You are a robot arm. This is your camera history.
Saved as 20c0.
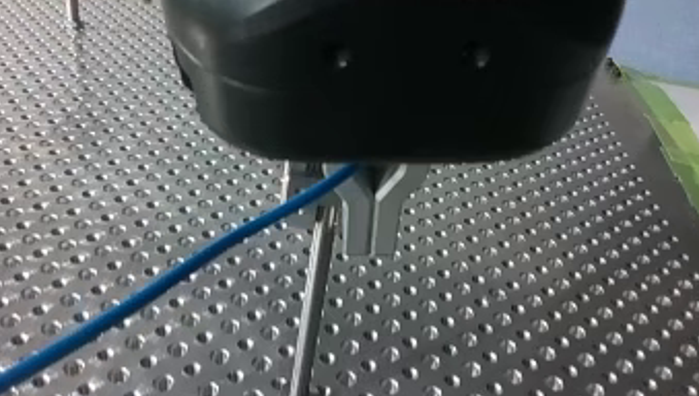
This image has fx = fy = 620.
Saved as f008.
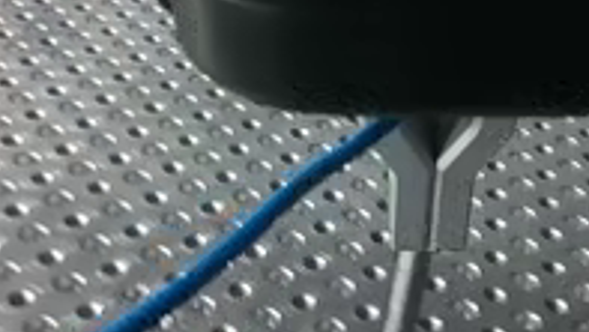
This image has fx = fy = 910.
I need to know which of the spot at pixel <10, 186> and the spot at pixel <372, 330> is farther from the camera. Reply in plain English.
Between the spot at pixel <10, 186> and the spot at pixel <372, 330>, the one lying at greater depth is the spot at pixel <10, 186>.
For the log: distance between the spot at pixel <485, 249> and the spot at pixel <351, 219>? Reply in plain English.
Taking depth into account, the spot at pixel <485, 249> and the spot at pixel <351, 219> are 0.048 m apart.
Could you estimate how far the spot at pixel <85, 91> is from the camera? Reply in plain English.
The z-distance from the camera to the spot at pixel <85, 91> is 0.379 m.
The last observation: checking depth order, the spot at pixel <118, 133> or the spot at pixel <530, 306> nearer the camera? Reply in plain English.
Between the spot at pixel <118, 133> and the spot at pixel <530, 306>, the one closer to the camera is the spot at pixel <530, 306>.
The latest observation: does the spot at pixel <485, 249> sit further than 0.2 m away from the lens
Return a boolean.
true
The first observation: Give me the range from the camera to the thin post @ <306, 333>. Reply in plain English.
The depth of the thin post @ <306, 333> is 0.243 m.
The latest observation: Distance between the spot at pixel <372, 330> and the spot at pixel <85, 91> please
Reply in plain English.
The estimated distance from the spot at pixel <85, 91> to the spot at pixel <372, 330> is 0.173 m.
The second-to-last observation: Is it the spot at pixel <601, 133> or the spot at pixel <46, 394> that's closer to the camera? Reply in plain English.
For the spot at pixel <601, 133> versus the spot at pixel <46, 394>, closer to the camera is the spot at pixel <46, 394>.
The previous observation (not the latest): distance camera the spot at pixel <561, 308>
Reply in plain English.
The distance from the camera to the spot at pixel <561, 308> is 0.357 m.
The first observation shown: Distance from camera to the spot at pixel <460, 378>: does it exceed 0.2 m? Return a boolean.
true
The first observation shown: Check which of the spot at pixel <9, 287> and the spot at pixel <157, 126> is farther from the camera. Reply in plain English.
Of the spot at pixel <9, 287> and the spot at pixel <157, 126>, the more remote from the camera is the spot at pixel <157, 126>.
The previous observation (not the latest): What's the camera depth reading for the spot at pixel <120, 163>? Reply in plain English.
The image puts the spot at pixel <120, 163> at a depth of 0.414 m.
